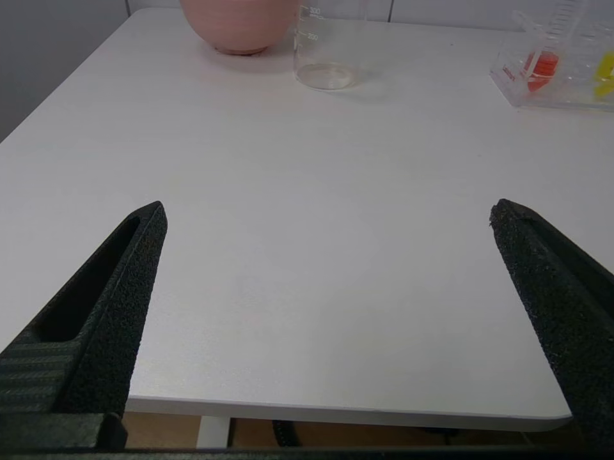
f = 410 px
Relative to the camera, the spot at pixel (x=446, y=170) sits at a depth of 14.2 inches.
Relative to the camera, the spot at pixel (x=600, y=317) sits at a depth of 3.1 inches.
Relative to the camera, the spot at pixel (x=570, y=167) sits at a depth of 14.8 inches.
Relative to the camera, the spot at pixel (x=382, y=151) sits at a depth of 14.8 inches.
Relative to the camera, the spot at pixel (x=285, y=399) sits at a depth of 8.4 inches.
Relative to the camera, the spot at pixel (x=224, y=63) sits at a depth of 19.0 inches.
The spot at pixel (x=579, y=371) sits 3.3 inches from the camera.
